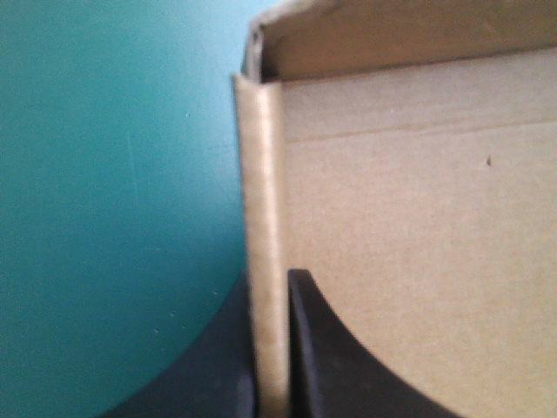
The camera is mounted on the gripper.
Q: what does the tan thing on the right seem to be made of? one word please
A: cardboard
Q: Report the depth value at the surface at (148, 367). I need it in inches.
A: About 10.8 in
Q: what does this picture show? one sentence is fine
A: a close-up of the edge of a brown cardboard box over a smooth teal surface, with dark gripper tips at the bottom.
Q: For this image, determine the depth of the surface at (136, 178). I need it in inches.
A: About 11.3 in
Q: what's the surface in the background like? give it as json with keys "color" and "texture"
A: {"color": "teal", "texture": "smooth"}
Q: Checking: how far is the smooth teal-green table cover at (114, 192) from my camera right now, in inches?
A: About 11.2 in
